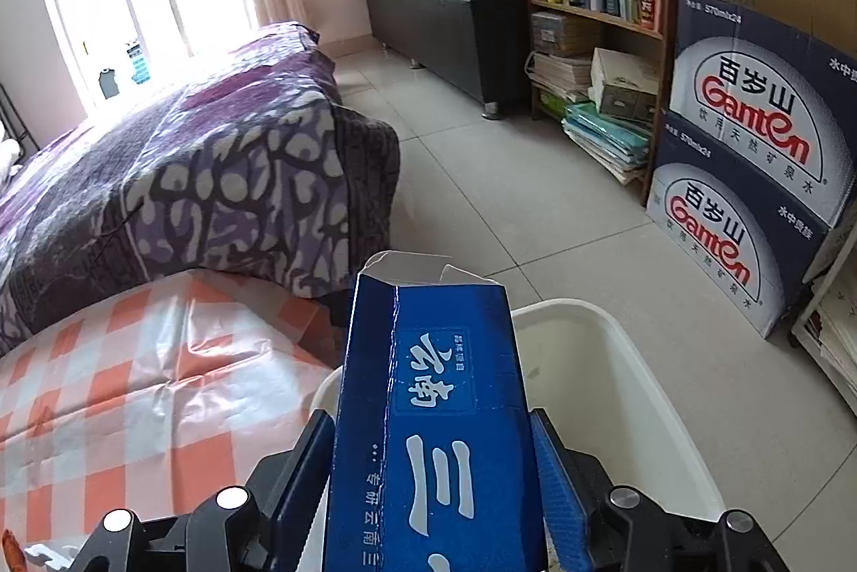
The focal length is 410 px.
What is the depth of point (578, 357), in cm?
31.1
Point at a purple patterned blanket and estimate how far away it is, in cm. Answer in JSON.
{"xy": [244, 166], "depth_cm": 39.8}
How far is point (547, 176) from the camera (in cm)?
86.0
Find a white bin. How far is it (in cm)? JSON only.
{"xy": [584, 371], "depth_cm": 31.5}
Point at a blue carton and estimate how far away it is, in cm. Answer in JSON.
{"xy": [432, 491], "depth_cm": 9.5}
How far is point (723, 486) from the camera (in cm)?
39.9
